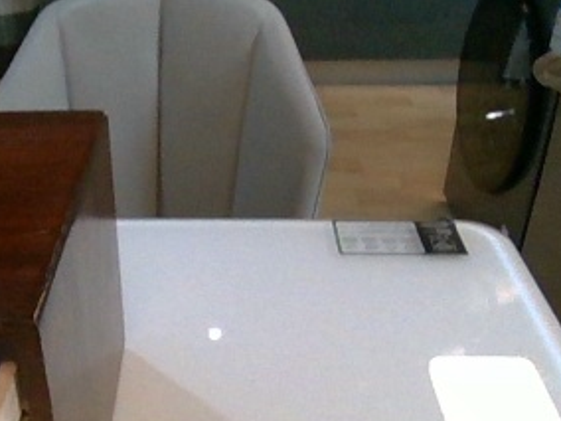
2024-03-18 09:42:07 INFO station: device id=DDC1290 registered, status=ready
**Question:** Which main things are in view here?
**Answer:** White tabletop, pale chair, brown wooden object, label, wooden floor, dark round door

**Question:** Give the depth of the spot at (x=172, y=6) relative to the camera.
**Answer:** 1.191 m

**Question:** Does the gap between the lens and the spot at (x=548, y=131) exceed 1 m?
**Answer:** yes

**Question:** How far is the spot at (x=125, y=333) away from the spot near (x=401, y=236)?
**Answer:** 0.337 m

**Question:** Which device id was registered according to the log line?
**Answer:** DDC1290

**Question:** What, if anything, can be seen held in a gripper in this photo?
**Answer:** Nothing visible

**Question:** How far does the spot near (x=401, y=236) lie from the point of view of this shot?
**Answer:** 0.889 m

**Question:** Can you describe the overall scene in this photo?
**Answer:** A glossy white surface with rounded corners fills the lower part of the view, with a dark reddish-brown wooden object at the left. Behind it are a pale padded chair back and a light wood-look floor. A dark appliance-like object with a round door stands at the right.

